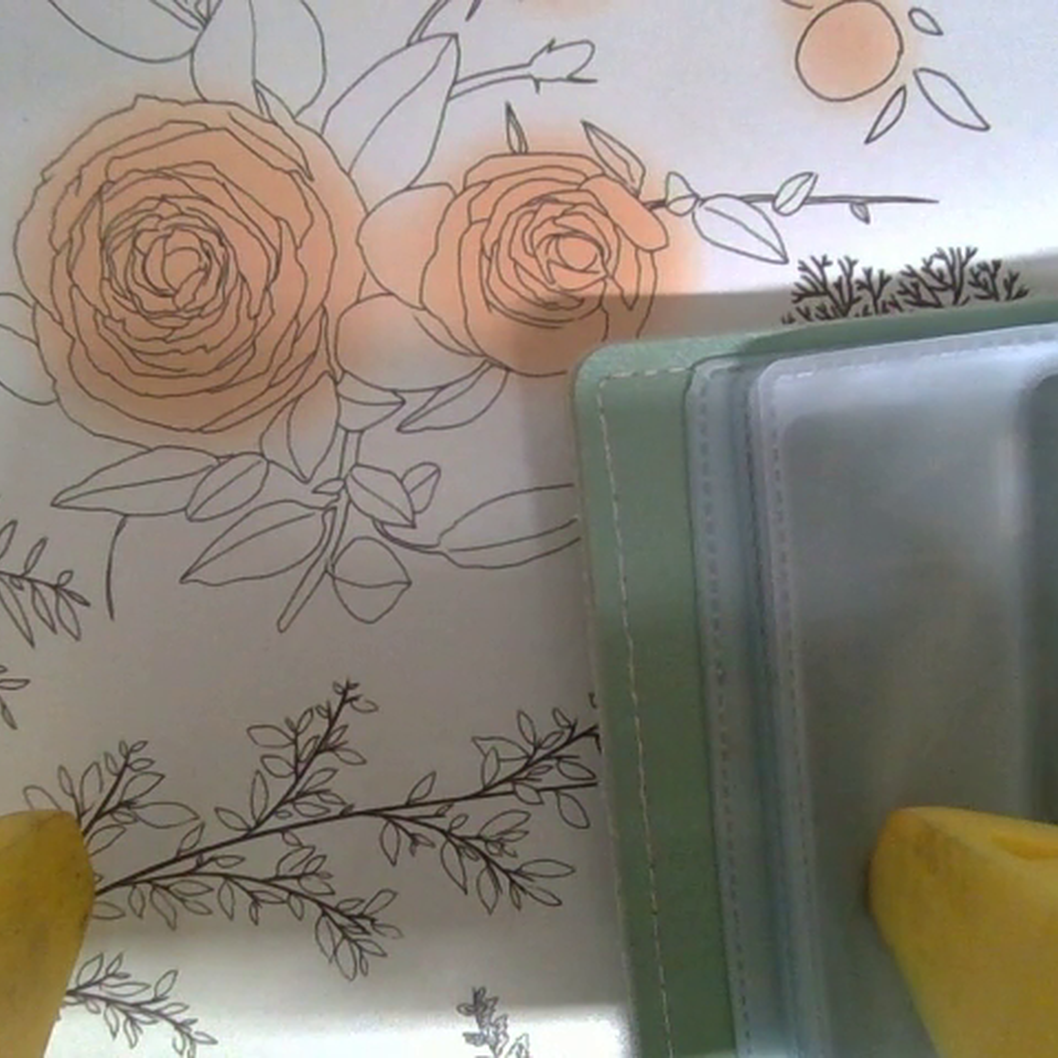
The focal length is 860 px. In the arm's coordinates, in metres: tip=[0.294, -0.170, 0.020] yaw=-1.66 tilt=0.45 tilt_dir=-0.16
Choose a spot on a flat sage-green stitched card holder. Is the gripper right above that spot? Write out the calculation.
Flat sage-green stitched card holder: at (651, 728)
Where the gripper would land: (510, 820)
Gap right in the image ≈ 0.015 m
Gap up in the image ≈ 0.012 m
Image right, in the arm's axes = (cos(yaw), sin(yaw)) = (cos(-1.66), sin(-1.66)) = (-0.089, -0.996)
Image up, in the arm's axes = (-sin(yaw), cos(yaw)) = (0.996, -0.089)
Move = gap right * image right + gap up * image up = 0.015 * (-0.089, -0.996) + 0.012 * (0.996, -0.089) = (0.011, -0.016) m
Target = tip + move = (0.294, -0.170) + (0.011, -0.016) = (0.305, -0.186) m
Distance to move = sqrt(0.011^2 + (-0.016)^2) = 0.019 m
Lined up (within 0.02 m)? 0.019 < 0.02, so yes
